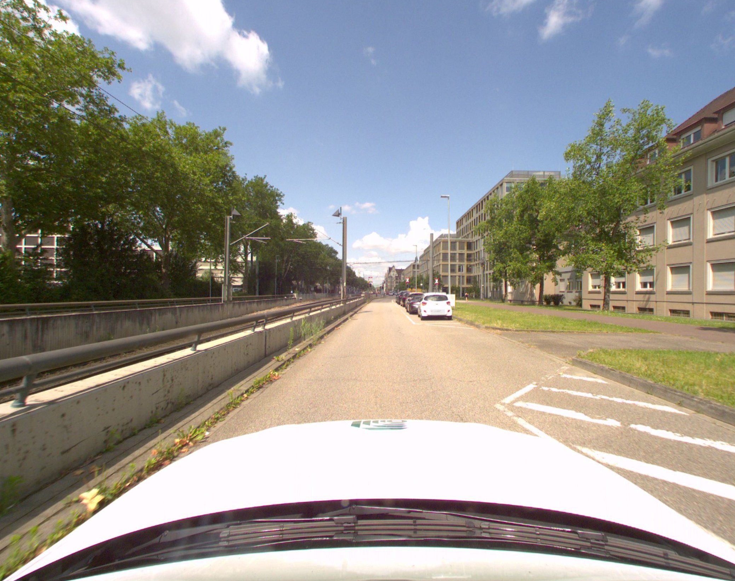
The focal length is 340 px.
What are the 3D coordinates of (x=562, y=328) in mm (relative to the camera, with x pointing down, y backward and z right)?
(1456, -13301, 7660)

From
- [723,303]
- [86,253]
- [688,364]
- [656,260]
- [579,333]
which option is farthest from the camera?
[656,260]

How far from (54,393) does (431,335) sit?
1049 centimetres

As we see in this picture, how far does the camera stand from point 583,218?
86.7 ft

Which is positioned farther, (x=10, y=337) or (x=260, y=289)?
(x=260, y=289)

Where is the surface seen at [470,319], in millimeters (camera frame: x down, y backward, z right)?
(1415, -17105, 5156)

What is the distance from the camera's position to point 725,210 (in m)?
22.6

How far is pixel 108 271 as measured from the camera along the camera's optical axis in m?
27.0

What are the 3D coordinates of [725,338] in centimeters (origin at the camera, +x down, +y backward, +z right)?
(157, -1103, 1176)

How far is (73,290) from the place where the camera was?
2412cm

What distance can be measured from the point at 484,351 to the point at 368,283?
2695 inches

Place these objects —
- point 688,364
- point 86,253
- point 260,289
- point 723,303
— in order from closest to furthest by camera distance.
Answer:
point 688,364 < point 723,303 < point 86,253 < point 260,289

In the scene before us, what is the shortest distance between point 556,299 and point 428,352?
39417 mm

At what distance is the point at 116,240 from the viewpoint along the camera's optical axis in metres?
28.2

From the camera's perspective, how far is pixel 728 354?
7.91 m

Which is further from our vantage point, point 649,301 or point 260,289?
point 260,289

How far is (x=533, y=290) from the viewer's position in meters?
47.5

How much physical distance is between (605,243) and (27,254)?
38.4 m

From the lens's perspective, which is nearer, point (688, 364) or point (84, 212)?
point (688, 364)

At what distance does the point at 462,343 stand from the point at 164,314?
1460 cm

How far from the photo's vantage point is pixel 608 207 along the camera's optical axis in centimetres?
2465

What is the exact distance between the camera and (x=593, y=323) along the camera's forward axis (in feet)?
51.0

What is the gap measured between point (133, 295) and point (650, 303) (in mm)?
44257
